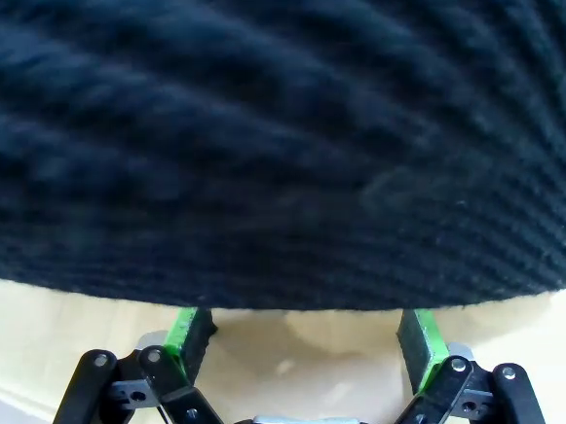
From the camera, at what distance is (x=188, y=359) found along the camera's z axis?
0.421 feet

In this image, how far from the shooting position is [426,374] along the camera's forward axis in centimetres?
11.1

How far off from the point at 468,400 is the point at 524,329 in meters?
0.19

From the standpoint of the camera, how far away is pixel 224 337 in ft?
0.84

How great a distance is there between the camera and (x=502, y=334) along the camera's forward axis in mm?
233

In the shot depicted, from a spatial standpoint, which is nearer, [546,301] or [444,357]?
[444,357]

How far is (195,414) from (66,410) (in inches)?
1.79

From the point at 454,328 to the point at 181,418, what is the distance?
0.752 ft

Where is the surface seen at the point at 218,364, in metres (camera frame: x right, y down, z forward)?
(-0.049, 0.113, 0.242)

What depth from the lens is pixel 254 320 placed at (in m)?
0.27

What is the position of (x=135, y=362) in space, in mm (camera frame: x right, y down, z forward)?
(-56, 56, 116)

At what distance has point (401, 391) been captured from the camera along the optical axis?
21.5cm

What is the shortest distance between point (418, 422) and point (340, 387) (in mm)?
145

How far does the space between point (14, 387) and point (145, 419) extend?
6.53 inches

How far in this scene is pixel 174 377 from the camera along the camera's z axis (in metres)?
0.11

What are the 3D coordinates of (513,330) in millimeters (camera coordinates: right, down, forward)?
(189, 95, 233)

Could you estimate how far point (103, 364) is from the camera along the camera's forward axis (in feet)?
0.36

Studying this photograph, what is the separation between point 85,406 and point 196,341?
57 mm

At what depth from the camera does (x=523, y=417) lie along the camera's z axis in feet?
0.26
